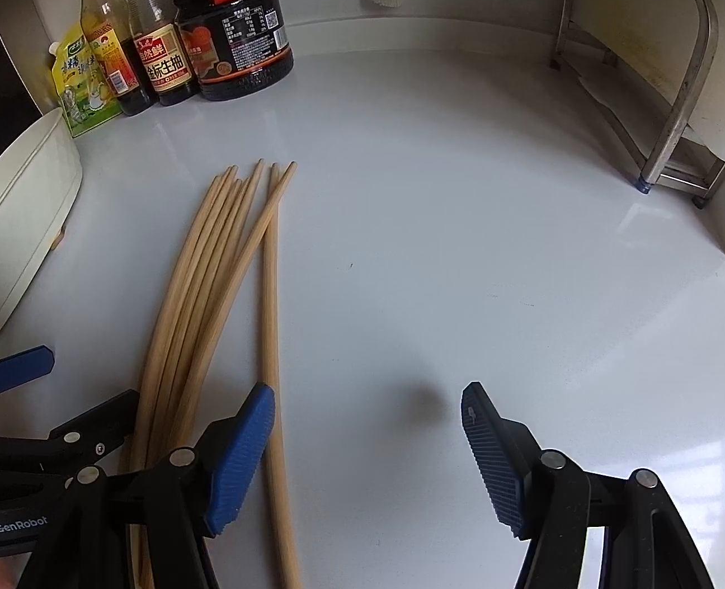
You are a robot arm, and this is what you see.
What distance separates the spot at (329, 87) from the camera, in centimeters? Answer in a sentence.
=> In this image, the depth of the spot at (329, 87) is roughly 26.6 centimetres.
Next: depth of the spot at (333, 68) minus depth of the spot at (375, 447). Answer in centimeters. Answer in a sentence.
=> Behind the spot at (375, 447), at a greater camera distance, sits the spot at (333, 68), by 16.8 centimetres.
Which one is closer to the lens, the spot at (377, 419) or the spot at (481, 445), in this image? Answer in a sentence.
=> The spot at (377, 419) and the spot at (481, 445) differ in depth, and the closer of them is the spot at (481, 445).
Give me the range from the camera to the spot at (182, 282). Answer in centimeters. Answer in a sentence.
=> Looking through the camera, the spot at (182, 282) is about 16.5 centimetres away.
